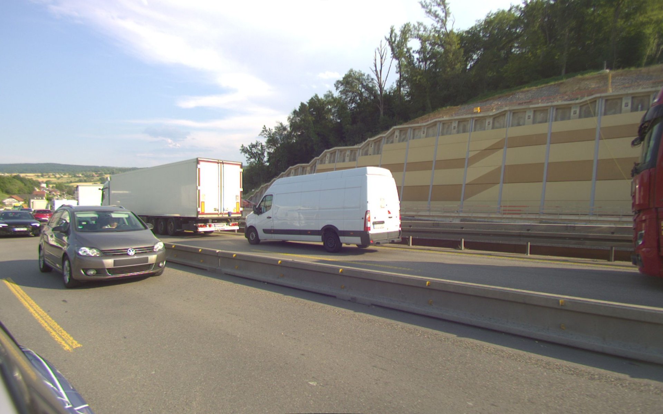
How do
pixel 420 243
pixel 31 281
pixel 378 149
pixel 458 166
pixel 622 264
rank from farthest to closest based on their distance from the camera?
pixel 378 149 > pixel 458 166 > pixel 420 243 > pixel 622 264 > pixel 31 281

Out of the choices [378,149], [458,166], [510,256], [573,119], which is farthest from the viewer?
[378,149]

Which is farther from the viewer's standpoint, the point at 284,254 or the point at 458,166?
the point at 458,166

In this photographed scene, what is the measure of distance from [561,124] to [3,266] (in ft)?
173

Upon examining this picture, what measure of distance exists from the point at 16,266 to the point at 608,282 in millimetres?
13963

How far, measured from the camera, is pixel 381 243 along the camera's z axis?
1044cm

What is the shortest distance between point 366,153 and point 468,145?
60.7 ft

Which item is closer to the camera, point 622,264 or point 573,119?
point 622,264

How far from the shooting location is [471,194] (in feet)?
161

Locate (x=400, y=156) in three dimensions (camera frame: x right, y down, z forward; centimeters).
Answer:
(1226, -799, 5741)

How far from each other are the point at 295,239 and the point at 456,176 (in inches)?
1716

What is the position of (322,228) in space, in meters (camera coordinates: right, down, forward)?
(-0.12, 0.74, 11.64)

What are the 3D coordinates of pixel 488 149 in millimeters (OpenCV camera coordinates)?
(22750, -7714, 48414)

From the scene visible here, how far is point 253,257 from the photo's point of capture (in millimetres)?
10581

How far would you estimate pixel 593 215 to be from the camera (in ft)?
131

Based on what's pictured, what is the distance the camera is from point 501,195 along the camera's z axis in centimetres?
4649

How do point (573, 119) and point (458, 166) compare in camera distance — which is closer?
point (573, 119)

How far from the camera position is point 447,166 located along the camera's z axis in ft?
170

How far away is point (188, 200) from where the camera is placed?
1758 cm

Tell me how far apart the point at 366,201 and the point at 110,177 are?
23.4m

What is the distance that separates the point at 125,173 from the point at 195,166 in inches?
391

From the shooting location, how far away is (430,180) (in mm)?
53129

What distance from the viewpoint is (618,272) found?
7553 mm
